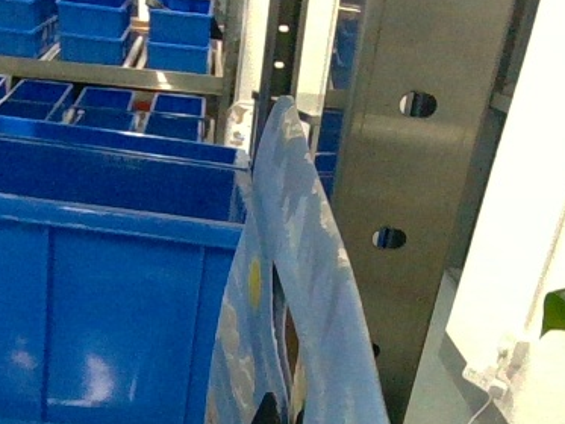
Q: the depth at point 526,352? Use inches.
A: 64.1
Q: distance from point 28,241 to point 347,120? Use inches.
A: 9.5
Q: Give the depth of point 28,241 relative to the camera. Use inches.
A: 14.5
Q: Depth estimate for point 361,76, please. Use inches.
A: 8.3
